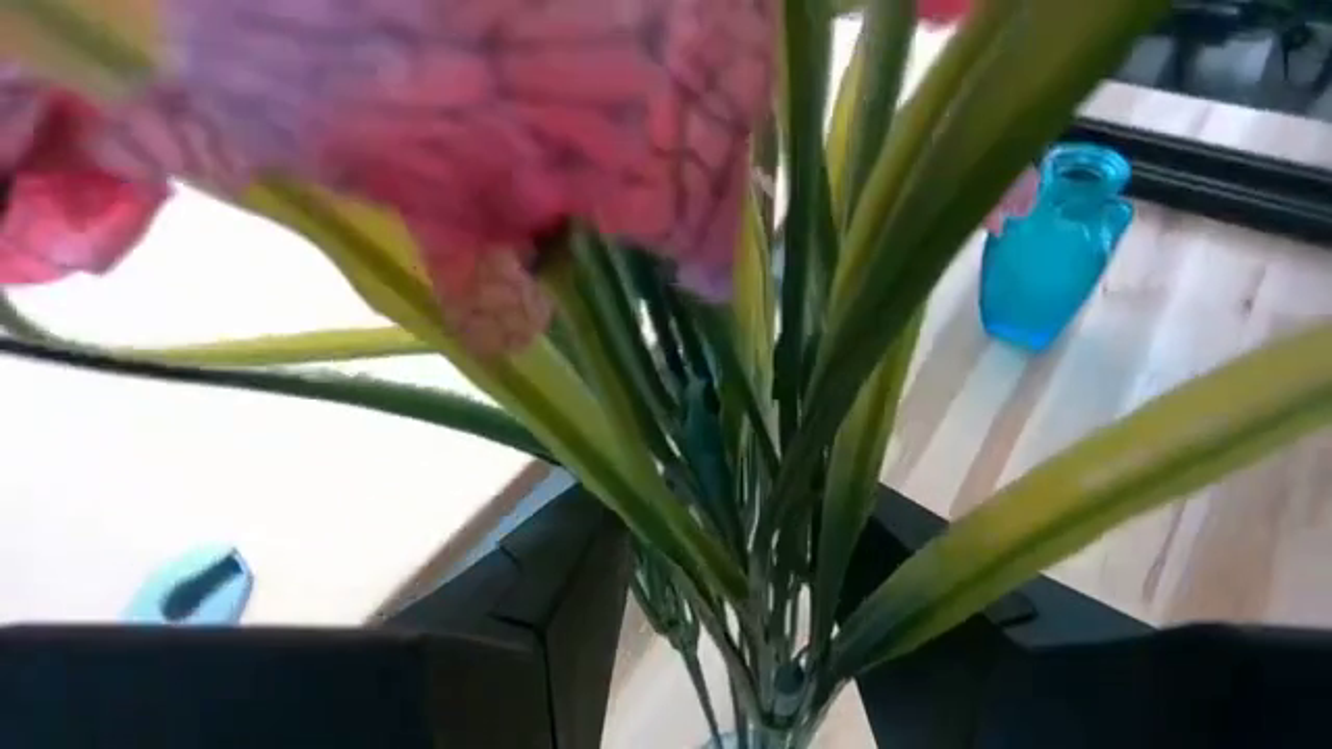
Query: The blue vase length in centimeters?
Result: The real-world length of the blue vase comes to approximately 12.9 centimeters.
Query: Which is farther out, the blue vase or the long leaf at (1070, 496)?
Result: From the camera's viewpoint, the farther of the blue vase and the long leaf at (1070, 496) is the blue vase.
